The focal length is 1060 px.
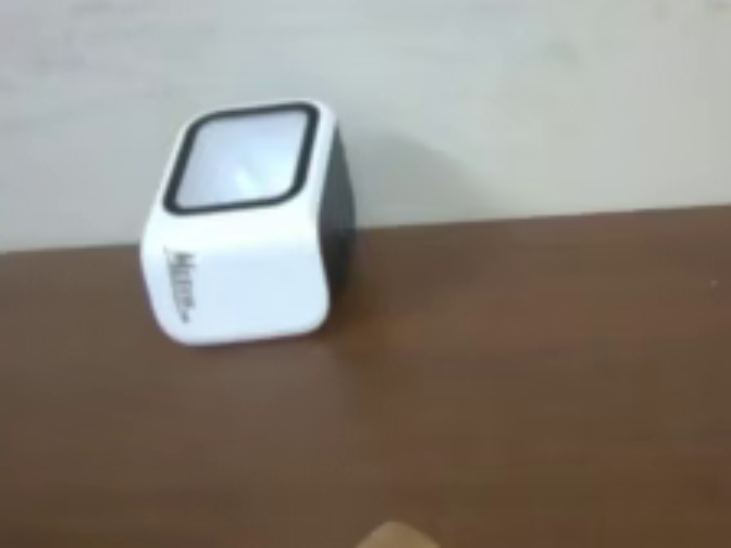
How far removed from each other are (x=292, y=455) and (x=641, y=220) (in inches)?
10.23

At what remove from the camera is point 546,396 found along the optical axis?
1.517 feet

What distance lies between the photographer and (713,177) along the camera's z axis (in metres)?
0.598

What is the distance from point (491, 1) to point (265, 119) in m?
0.139

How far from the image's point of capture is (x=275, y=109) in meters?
0.614

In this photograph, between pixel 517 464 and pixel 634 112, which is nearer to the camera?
pixel 517 464

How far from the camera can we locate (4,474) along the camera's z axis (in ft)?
1.663

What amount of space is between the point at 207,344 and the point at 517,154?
20.5 centimetres

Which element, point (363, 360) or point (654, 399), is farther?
point (363, 360)

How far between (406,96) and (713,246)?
0.199m

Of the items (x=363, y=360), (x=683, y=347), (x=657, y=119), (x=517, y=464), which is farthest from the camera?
(x=657, y=119)

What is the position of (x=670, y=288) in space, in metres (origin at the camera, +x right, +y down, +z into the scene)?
(0.155, 0.007, 0.524)

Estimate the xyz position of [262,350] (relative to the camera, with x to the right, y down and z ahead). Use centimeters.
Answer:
(-4.8, 3.9, 56.1)

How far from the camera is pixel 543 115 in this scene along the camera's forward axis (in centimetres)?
61.2

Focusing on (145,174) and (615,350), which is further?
(145,174)

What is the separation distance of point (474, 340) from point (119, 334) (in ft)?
0.667

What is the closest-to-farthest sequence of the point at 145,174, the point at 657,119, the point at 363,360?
1. the point at 363,360
2. the point at 657,119
3. the point at 145,174

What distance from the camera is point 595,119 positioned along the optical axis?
0.603m

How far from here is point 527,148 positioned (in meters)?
0.624

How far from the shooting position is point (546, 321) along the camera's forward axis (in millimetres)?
521

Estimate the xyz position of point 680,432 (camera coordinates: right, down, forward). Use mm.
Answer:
(127, 64, 413)

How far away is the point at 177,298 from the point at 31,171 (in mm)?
216

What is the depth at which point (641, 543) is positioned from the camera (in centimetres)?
36.1
